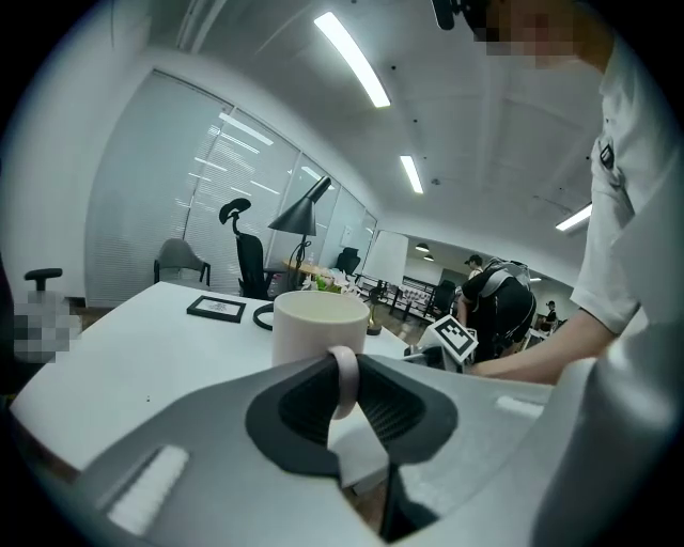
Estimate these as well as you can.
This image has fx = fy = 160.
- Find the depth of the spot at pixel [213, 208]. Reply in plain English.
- In this image, the depth of the spot at pixel [213, 208] is roughly 1.418 m.
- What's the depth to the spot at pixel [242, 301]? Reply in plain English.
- The spot at pixel [242, 301] lies at roughly 0.511 m from the camera.
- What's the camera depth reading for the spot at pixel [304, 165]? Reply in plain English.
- The camera is separated from the spot at pixel [304, 165] by 2.151 m.
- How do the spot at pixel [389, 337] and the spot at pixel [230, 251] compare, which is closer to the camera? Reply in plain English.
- Of the spot at pixel [230, 251] and the spot at pixel [389, 337], the one nearer the lens is the spot at pixel [389, 337].
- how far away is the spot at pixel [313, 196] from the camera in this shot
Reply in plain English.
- The photo places the spot at pixel [313, 196] at a depth of 0.488 m.
